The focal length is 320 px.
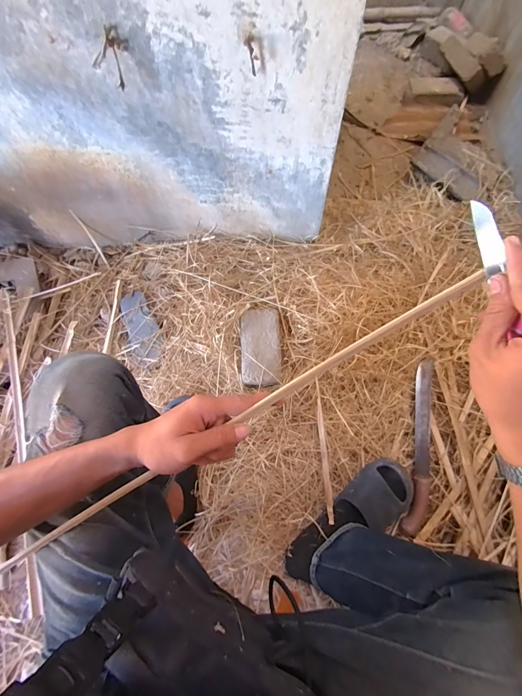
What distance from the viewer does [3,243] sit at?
1.095 m

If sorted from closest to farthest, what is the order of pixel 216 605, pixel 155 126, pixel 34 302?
pixel 216 605 → pixel 155 126 → pixel 34 302

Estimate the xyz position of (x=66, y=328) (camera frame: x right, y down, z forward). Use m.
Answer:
(-0.596, -0.061, 0.977)

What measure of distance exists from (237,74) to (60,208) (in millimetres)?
659

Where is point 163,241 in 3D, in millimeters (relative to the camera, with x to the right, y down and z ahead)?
(-322, -348, 1049)

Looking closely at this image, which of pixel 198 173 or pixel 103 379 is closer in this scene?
pixel 103 379

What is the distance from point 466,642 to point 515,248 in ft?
1.227

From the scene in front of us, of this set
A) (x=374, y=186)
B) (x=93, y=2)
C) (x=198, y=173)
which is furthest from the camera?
(x=374, y=186)

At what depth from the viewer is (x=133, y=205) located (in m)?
0.939

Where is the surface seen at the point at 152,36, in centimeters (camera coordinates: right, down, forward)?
(-19.0, -54.6, 56.0)

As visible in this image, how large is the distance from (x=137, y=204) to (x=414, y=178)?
36.52 inches

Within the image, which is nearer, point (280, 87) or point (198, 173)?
point (280, 87)

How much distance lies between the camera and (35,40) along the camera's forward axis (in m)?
0.569

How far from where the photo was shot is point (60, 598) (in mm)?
396

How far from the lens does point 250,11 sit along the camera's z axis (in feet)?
1.715

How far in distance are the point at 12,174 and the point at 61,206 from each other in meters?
0.125

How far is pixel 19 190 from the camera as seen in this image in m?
0.896

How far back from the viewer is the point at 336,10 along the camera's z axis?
1.692 ft

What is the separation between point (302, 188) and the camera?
2.751 ft

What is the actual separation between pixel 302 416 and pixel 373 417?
177 millimetres

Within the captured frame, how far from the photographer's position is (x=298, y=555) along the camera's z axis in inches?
26.42

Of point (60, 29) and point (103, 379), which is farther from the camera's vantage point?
point (60, 29)

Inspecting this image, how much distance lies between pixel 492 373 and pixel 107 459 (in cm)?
36.7
